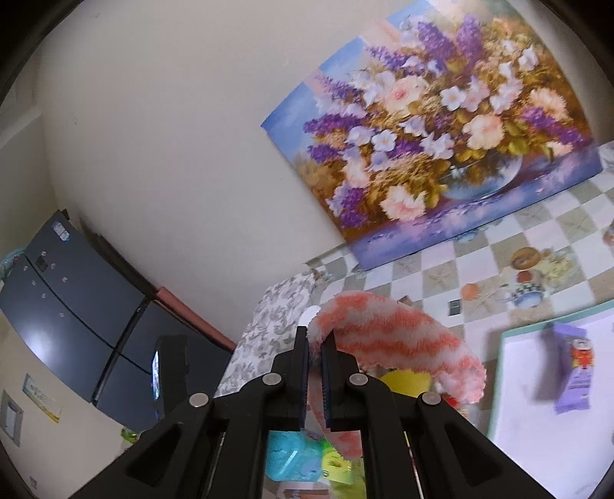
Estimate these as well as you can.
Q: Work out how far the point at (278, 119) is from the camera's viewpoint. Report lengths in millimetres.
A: Looks like 406 mm.
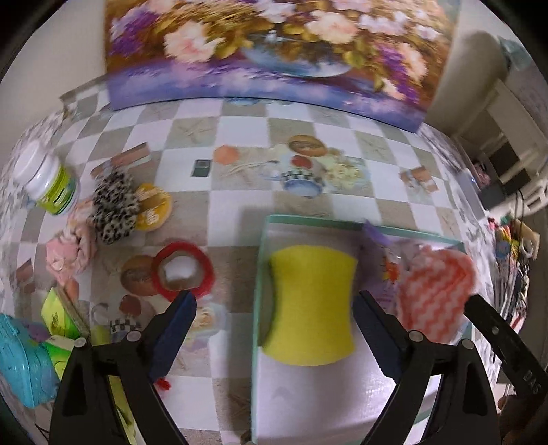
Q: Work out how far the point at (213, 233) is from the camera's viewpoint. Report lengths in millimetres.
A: Looks like 196 mm.
